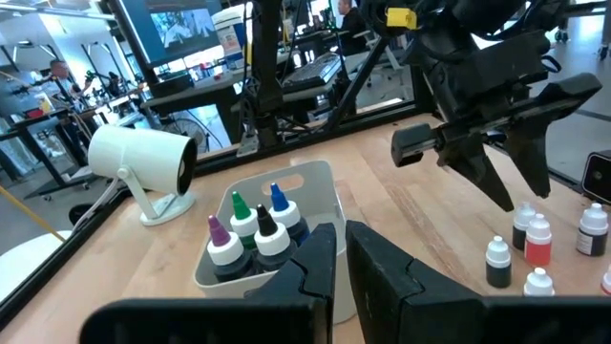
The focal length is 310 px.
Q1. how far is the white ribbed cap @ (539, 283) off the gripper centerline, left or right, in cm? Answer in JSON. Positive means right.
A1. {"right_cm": 15.1}

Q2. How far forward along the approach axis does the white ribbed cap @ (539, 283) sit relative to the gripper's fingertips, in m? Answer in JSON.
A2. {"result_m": 0.079}

